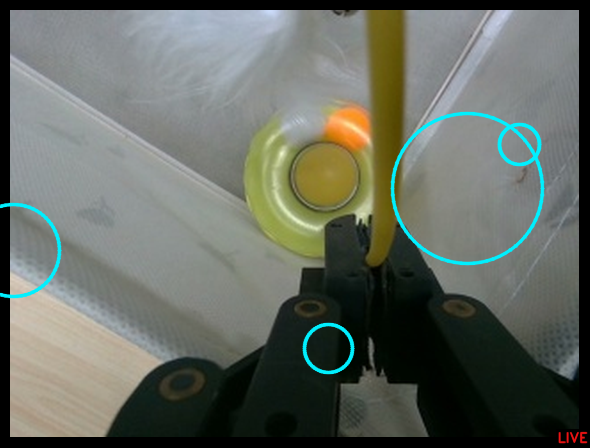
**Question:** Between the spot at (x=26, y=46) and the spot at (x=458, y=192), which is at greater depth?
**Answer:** the spot at (x=26, y=46)

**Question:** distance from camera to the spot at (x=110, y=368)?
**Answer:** about 0.293 m

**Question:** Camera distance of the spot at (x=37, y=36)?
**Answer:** about 0.256 m

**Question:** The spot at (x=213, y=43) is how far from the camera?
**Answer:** about 0.250 m

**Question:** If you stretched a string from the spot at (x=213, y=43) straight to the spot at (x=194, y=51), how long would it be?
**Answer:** about 0.014 m

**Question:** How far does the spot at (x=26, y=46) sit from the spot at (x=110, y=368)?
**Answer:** about 0.223 m

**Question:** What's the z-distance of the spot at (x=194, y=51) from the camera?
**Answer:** about 0.252 m

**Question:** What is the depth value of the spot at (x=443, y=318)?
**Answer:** about 0.067 m

